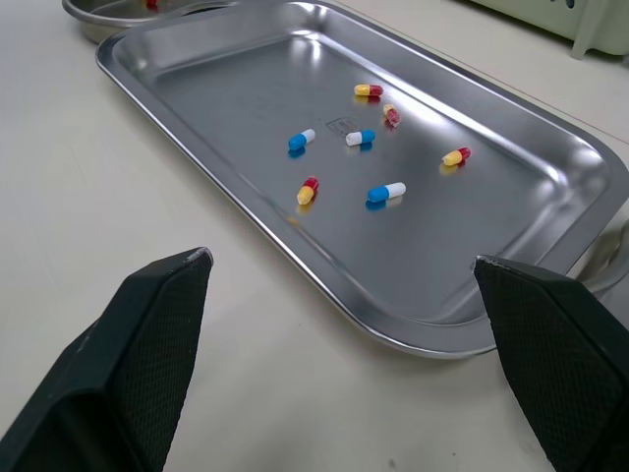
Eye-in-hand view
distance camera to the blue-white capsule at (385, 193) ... 21.1 centimetres
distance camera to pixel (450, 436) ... 13.3 centimetres
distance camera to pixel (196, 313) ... 8.9 centimetres
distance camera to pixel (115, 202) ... 19.0 centimetres
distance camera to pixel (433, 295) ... 17.6 centimetres
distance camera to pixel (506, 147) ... 26.1 centimetres
